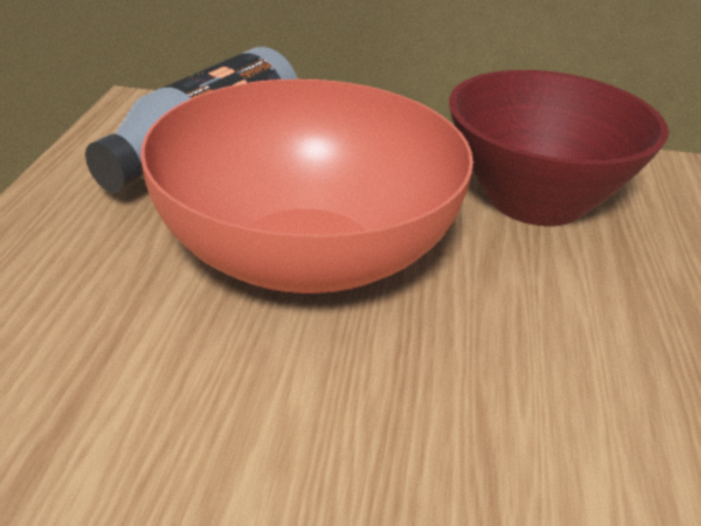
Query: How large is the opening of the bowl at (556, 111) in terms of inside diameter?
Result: around 0.114 m
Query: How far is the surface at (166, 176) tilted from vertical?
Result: around 25 degrees
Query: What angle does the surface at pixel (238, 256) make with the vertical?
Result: around 13 degrees
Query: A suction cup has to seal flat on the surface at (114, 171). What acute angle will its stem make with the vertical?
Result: around 89 degrees
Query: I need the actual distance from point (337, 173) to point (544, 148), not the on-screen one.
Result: around 0.139 m
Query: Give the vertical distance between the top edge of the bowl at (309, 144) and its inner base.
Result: around 0.060 m
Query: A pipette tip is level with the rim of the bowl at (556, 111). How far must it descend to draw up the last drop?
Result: around 0.054 m
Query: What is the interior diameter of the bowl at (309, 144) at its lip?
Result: around 0.157 m
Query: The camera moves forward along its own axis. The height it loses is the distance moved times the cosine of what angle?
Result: around 54 degrees
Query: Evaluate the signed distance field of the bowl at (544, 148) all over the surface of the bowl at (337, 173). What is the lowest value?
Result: around 0.011 m
